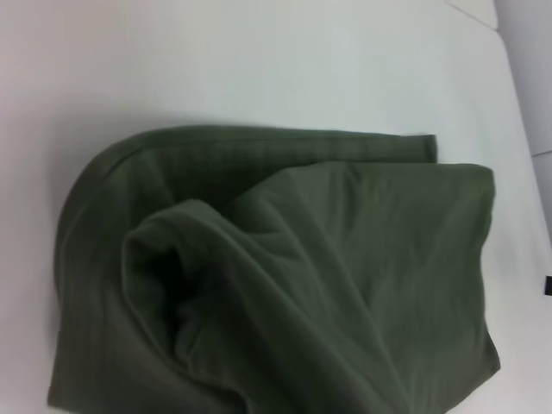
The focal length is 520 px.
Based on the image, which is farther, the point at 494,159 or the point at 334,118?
the point at 494,159

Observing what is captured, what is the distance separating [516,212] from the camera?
70.8cm

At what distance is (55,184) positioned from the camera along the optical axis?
243 mm

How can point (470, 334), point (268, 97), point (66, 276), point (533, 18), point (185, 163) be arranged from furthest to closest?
point (533, 18)
point (470, 334)
point (268, 97)
point (185, 163)
point (66, 276)

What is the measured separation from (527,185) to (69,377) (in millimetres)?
716

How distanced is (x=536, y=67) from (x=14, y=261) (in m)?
0.811

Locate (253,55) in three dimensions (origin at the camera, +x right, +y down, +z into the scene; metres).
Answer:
(-0.012, -0.107, 0.366)

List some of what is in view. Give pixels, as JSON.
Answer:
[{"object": "shirt", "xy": [285, 285]}]

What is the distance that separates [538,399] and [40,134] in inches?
25.12

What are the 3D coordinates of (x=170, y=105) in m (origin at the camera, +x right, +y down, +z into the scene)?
(-0.057, -0.060, 0.302)

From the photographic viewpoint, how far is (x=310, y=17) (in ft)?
1.404

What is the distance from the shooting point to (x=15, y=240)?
22.6 centimetres

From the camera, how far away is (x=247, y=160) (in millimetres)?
336

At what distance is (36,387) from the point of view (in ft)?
0.723

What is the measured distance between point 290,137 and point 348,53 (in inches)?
5.28

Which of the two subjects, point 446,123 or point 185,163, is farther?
point 446,123

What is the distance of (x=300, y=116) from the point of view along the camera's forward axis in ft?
1.285

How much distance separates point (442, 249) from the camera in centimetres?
49.3
